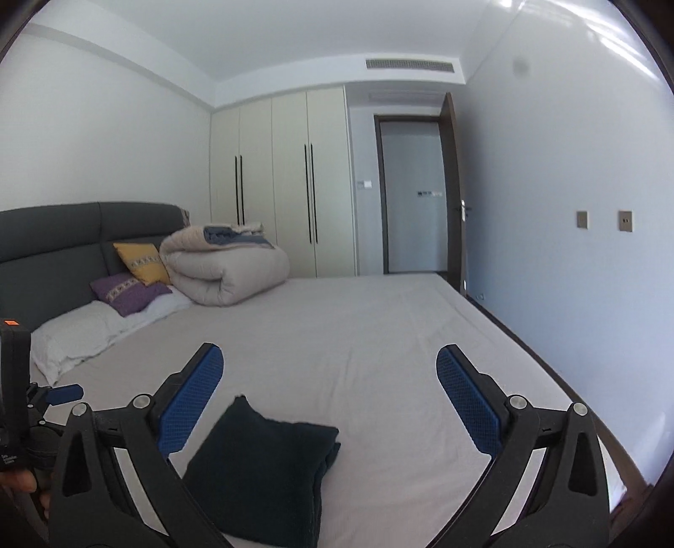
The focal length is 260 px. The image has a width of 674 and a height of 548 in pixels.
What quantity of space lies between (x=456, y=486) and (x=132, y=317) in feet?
4.06

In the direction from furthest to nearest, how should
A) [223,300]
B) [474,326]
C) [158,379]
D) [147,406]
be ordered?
[223,300], [474,326], [158,379], [147,406]

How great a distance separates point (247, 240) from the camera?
129.8cm

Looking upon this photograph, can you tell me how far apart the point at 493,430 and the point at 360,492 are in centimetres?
36.4

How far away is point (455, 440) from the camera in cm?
36.2

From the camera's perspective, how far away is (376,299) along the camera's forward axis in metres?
1.14

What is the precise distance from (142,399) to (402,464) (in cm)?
42.5

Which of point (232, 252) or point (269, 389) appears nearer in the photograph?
point (269, 389)

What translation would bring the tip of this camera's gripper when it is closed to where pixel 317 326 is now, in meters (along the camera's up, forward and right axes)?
(-0.136, 0.783, -0.048)

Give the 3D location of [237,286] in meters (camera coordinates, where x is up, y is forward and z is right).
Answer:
(-0.040, 1.119, -0.418)

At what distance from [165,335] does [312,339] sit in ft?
1.88

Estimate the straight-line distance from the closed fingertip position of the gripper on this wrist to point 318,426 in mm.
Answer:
403

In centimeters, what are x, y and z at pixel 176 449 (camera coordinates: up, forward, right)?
(-6.0, 6.5, -5.4)

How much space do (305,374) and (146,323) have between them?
79.2 cm

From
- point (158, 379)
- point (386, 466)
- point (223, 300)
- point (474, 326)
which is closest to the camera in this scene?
point (386, 466)

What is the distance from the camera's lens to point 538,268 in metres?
1.02

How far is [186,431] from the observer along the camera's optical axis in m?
0.07

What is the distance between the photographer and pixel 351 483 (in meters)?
0.32

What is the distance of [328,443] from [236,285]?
0.87 m

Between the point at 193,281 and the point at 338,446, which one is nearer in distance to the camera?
the point at 338,446

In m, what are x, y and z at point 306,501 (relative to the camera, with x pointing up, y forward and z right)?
(-0.328, 0.277, -0.036)

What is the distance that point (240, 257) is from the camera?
118.4 centimetres

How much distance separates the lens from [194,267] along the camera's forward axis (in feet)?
3.77

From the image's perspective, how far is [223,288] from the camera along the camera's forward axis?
1.10m

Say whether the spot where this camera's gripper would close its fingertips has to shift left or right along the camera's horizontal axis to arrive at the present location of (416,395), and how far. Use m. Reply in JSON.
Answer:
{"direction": "right", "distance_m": 0.186}

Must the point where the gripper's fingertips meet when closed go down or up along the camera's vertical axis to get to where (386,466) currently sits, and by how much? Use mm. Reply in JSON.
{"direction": "down", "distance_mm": 276}

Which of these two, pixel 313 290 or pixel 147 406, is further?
pixel 313 290
